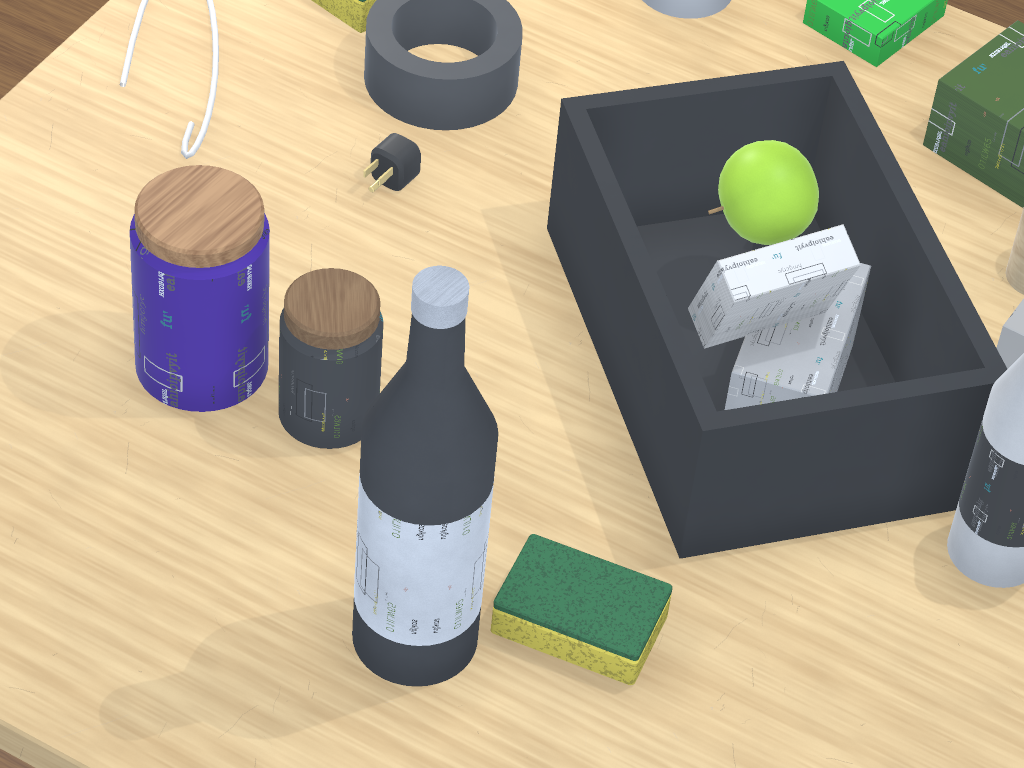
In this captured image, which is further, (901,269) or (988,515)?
(901,269)

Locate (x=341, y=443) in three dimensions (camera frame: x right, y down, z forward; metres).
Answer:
(-0.108, 0.038, 1.770)

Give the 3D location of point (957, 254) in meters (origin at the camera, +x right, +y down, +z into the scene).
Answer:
(0.310, -0.090, 1.942)

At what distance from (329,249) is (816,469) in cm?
39.3

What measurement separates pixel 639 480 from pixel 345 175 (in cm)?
33.4

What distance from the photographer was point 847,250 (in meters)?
1.708

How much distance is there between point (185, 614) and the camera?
5.520 feet

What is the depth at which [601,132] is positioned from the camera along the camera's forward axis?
1857 mm

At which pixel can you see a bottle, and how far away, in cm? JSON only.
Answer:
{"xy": [425, 499], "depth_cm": 153.2}

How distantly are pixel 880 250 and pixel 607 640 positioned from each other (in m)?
0.358

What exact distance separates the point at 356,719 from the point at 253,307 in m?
0.274

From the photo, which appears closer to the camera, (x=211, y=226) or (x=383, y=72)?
(x=211, y=226)

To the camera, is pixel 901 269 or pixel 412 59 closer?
pixel 901 269

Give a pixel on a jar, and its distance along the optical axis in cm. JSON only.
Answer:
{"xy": [200, 288], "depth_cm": 170.3}

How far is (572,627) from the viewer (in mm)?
1657

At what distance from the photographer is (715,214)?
1.947 meters

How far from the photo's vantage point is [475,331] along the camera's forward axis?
6.099 ft

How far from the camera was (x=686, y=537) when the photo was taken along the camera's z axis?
1724 millimetres

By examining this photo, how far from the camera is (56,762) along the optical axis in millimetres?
1616
